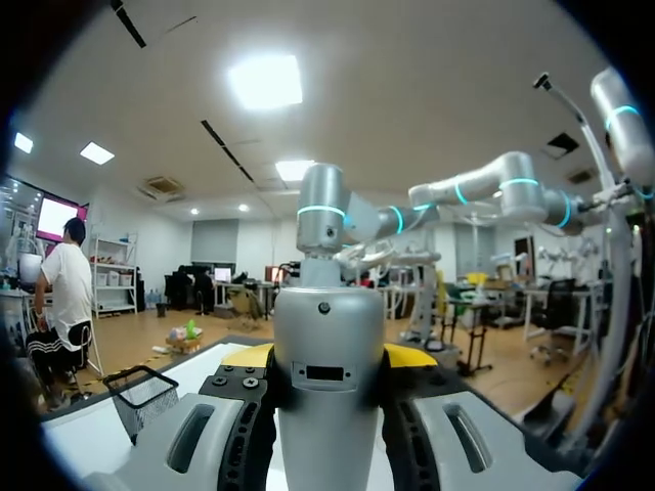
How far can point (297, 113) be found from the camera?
6.251 ft

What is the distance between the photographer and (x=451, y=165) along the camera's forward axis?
2.73 metres

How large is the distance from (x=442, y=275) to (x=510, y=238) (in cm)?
232.5

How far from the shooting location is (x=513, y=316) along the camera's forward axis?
2965 millimetres

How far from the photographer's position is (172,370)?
32.9 centimetres

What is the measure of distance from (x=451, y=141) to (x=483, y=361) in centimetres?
265.5

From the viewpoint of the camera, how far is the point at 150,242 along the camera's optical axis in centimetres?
377.8

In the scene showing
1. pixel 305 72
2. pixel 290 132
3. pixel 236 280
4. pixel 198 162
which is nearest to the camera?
pixel 305 72

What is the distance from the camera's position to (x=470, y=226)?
425.6 centimetres

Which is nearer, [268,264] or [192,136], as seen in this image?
[192,136]

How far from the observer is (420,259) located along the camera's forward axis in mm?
1935

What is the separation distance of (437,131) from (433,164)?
2.715 feet

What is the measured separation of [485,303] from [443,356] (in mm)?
631

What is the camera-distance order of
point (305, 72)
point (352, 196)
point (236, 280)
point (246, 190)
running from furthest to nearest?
point (236, 280) → point (246, 190) → point (305, 72) → point (352, 196)

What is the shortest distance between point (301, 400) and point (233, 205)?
4.92 meters

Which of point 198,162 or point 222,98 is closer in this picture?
point 222,98

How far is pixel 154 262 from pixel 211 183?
8.418 feet

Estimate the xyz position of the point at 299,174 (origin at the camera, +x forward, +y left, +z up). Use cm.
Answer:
(332.1, 54.5, 127.9)

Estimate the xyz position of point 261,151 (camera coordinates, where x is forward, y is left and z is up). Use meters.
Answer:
(2.617, 0.976, 1.386)

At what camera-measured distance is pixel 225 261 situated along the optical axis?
4.98 meters

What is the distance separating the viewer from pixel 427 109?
172.0 centimetres

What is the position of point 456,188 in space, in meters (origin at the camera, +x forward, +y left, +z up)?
(0.580, -0.389, 0.203)
